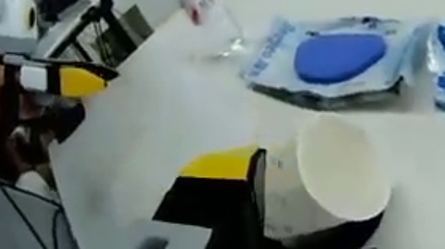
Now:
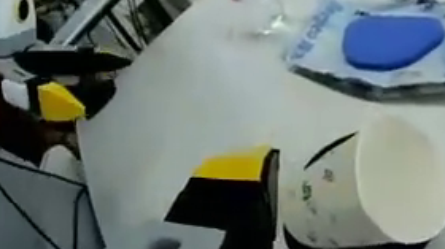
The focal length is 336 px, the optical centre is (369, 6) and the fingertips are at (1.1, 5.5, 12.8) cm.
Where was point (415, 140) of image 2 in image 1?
[352, 135]
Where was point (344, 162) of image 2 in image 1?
[289, 151]
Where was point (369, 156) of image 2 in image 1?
[310, 145]
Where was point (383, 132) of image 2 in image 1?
[322, 126]
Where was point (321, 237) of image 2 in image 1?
[278, 225]
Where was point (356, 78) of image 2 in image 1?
[307, 91]
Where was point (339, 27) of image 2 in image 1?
[291, 47]
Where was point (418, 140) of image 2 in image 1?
[355, 135]
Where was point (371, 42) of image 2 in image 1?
[320, 58]
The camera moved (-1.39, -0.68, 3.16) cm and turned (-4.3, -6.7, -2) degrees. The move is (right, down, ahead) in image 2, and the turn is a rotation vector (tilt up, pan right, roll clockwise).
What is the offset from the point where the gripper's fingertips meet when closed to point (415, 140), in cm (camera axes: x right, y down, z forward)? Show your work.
In image 1: (352, 135)
Lens distortion: significant, but it mostly cancels in the depth
Corrected for the turn = (352, 135) rotated by (4.3, 6.7, 2) degrees = (387, 107)
Shift in y = 107 − 140 = -33 px
Pixels from centre = 107 − 6 = 101 px
Depth = (focal length × move down − pixels from centre × move ahead) / shift = (336 × (-0.68) − 101 × 3.16) / (-33) = (-228.48 − 319.16) / (-33) = -547.64 / (-33) = 16.6 cm
Right of the camera ≈ 2.4 cm
Down from the camera ≈ 7.1 cm
From the fingertips = (right, down, depth) − fingertips = (2.4, 7.1, 16.6) − (1.1, 5.5, 12.8) = (1.3, 1.6, 3.8) cm
Between the fingers? no
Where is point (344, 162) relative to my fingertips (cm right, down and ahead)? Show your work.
In image 1: (289, 151)
Lens distortion: significant, but it mostly cancels in the depth
Corrected for the turn = (289, 151) rotated by (4.3, 6.7, 2) degrees = (327, 117)
Shift in y = 117 − 162 = -45 px
Pixels from centre = 117 − 6 = 111 px
Depth = (focal length × move down − pixels from centre × move ahead) / shift = (336 × (-0.68) − 111 × 3.16) / (-45) = (-228.48 − 350.76) / (-45) = -579.24 / (-45) = 12.9 cm
Right of the camera ≈ -1.0 cm
Down from the camera ≈ 6.5 cm
From the fingertips = (right, down, depth) − fingertips = (-1.0, 6.5, 12.9) − (1.1, 5.5, 12.8) = (-2.1, 1.0, 0.1) cm
Between the fingers? maybe
